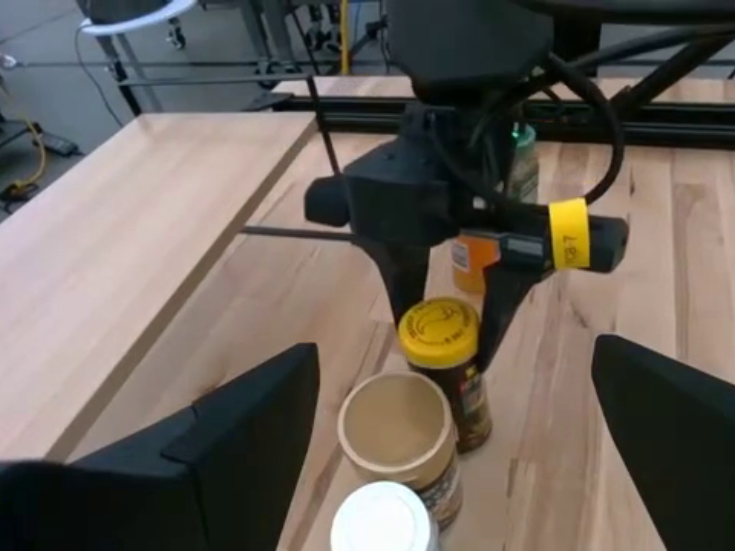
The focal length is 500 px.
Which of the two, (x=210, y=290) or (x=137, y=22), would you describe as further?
(x=137, y=22)

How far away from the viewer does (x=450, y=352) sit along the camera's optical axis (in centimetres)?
27.1

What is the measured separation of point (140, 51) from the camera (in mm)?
3408

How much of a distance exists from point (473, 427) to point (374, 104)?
54.6 centimetres

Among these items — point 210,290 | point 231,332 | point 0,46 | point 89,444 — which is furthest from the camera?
point 0,46

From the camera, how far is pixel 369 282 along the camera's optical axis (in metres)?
0.488

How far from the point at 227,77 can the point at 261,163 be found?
2.686 meters

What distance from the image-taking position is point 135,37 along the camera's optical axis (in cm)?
336.3

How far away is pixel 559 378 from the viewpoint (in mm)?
368

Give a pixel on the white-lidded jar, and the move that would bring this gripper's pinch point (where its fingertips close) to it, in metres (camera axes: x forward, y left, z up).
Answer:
(382, 519), offset (0.112, 0.013, -0.089)

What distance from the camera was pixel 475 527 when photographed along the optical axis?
307mm

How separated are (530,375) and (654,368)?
1.012 ft

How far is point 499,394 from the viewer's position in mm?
371

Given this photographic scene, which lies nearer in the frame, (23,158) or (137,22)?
(137,22)

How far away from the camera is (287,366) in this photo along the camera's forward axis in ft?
0.312

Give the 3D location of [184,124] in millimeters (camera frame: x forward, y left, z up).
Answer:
(475, 168, 140)

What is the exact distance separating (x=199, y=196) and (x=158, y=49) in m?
3.665

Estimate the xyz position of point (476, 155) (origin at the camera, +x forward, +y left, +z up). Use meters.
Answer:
(0.228, -0.051, 0.056)
